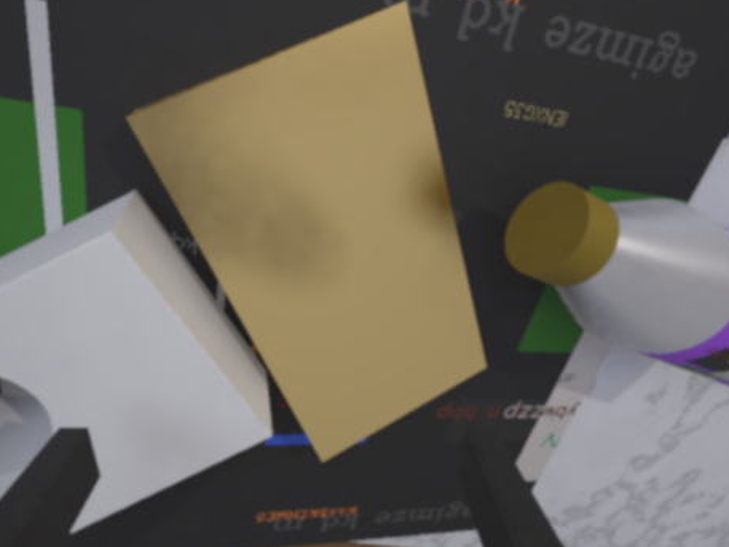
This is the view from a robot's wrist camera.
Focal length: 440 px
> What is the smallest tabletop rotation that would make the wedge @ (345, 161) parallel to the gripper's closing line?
Approximately 70°.
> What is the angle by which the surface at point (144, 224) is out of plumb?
Approximately 0°.
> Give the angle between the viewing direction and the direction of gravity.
Approximately 33°.
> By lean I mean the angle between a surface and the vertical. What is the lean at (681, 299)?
Approximately 65°.
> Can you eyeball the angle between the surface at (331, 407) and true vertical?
Approximately 81°.
